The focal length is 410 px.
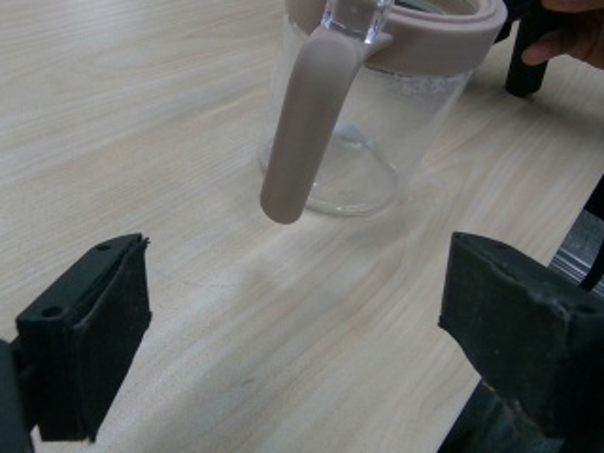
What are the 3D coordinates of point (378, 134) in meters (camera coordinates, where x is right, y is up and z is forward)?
(0.029, 0.036, 0.164)

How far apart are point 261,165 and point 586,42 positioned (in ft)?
0.74

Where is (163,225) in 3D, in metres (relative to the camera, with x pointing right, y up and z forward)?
(-0.061, 0.000, 0.174)

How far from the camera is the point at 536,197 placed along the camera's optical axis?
0.802 feet

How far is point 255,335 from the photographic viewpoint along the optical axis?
0.497ft

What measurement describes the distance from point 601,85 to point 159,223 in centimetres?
38.1

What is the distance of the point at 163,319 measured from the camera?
14.7 centimetres

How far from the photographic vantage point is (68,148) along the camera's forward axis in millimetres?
190

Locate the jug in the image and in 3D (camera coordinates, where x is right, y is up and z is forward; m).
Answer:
(355, 104), at (0.019, 0.045, 0.154)

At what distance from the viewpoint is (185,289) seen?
0.16 metres

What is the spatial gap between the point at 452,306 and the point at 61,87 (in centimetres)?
22.9

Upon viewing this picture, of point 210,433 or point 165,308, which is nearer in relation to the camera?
point 210,433

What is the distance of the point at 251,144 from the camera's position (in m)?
0.22

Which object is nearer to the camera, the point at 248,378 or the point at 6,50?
the point at 248,378

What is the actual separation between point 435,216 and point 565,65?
0.27 m

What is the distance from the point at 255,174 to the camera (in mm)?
207

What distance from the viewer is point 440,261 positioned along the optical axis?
0.646 feet

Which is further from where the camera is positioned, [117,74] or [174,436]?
[117,74]
